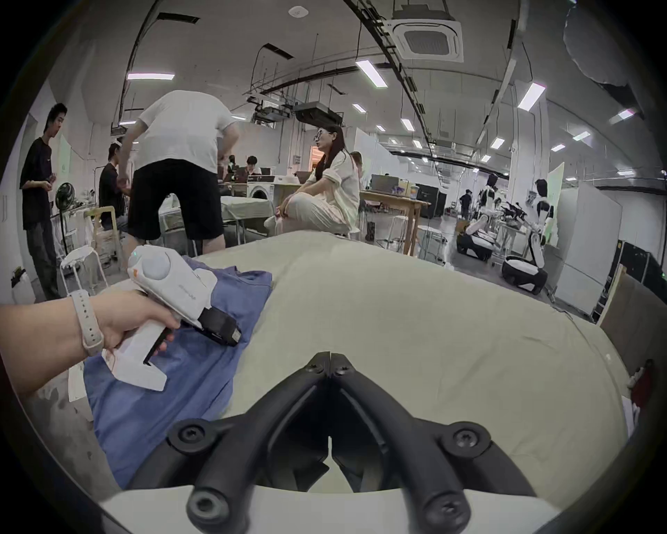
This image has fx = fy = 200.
Say which is more distant from the camera: the spot at <279, 260> or the spot at <364, 124>. spot at <364, 124>
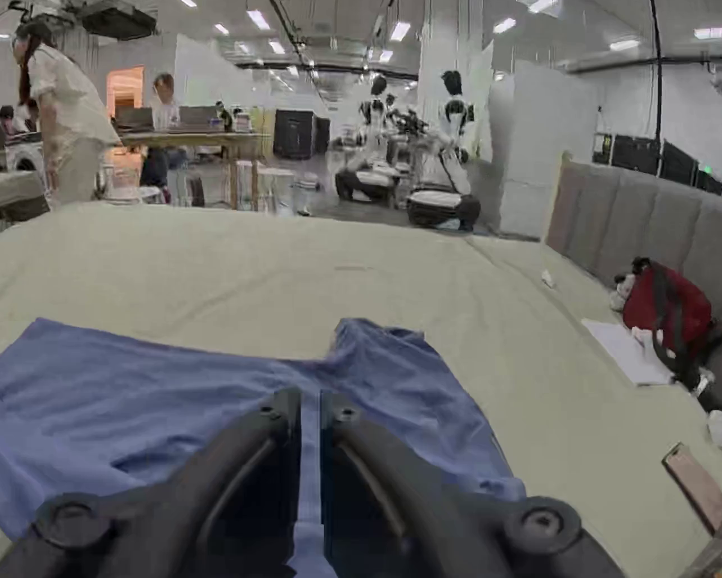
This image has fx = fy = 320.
Say which is more distant from the camera: the spot at <558, 414> or the spot at <421, 17>. spot at <421, 17>
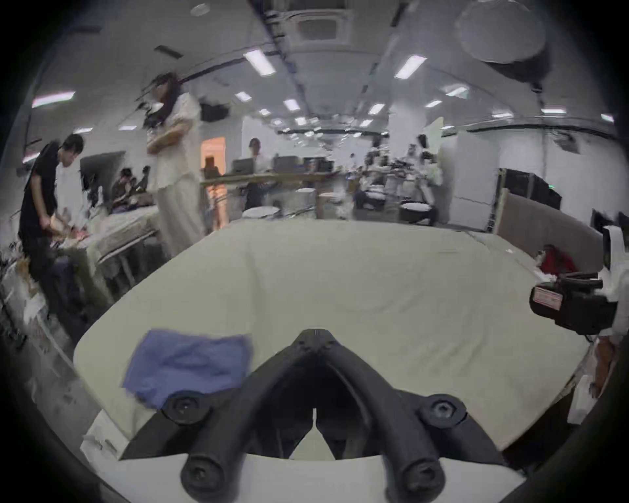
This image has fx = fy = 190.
Say which is more distant from the camera: the spot at <236, 176> or the spot at <350, 235>. spot at <236, 176>
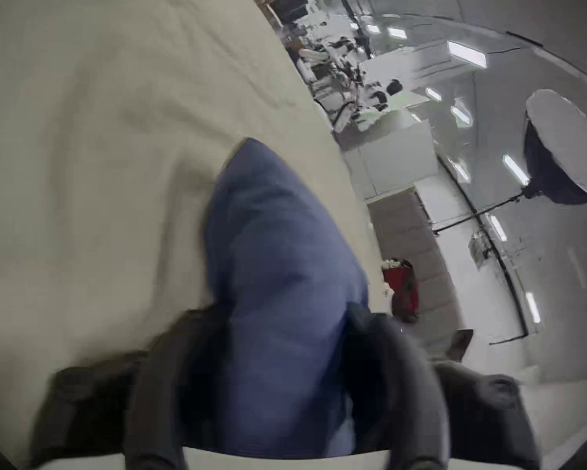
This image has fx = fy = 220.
Say which is more distant from the camera: the spot at <441, 153> or the spot at <251, 113>. spot at <441, 153>
